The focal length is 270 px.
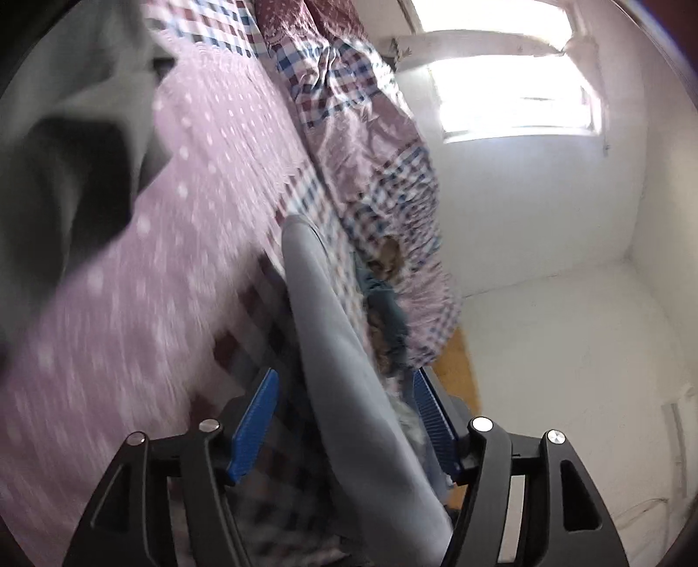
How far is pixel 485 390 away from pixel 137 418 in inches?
64.87

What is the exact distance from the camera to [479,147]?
44.21 inches

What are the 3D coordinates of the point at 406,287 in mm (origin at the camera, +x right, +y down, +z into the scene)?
(267, -69, 1117)

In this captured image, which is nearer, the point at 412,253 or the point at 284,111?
the point at 284,111

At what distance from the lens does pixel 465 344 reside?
160.8 cm

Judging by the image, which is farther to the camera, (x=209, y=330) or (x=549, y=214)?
(x=549, y=214)

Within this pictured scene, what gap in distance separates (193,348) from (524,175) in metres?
1.738

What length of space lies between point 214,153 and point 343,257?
44.4 cm

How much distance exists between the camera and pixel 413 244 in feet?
3.572

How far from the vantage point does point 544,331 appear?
144.0 cm

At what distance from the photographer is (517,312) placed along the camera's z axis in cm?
161.7

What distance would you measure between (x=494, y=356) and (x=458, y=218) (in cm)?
88.3

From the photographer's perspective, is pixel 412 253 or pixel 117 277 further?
pixel 412 253

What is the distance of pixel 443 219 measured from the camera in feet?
4.787

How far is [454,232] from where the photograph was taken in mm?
1516

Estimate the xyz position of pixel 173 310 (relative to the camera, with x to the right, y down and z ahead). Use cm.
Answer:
(-9.0, 0.4, 12.3)

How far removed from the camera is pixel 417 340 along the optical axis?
110.1 cm
